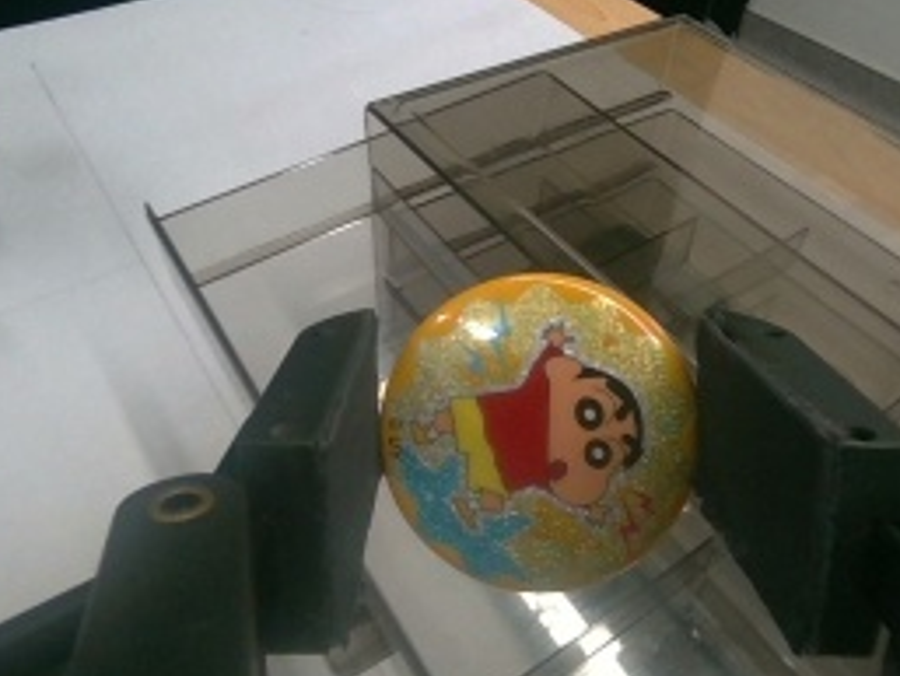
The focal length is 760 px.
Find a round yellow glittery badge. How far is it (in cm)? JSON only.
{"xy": [537, 418], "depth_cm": 8.5}
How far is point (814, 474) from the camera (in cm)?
7.0
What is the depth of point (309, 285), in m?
0.241
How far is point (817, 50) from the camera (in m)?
1.666
